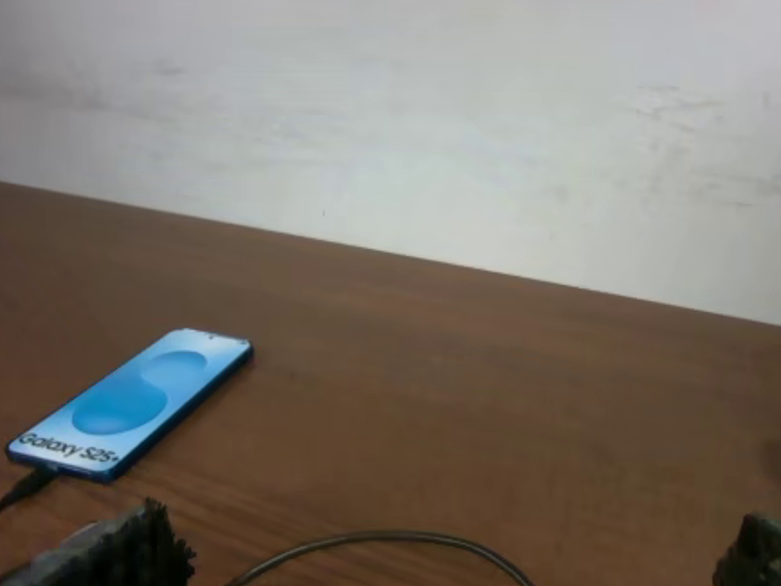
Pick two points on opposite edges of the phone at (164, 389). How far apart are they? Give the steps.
True size ≈ 15.6 cm
Endpoints: (51, 467), (239, 339)
Apparent size = √((239 − 51)² + (467 − 339)²) = 227 px
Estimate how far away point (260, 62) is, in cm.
62.4
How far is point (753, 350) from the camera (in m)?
0.532
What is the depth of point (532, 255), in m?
0.628
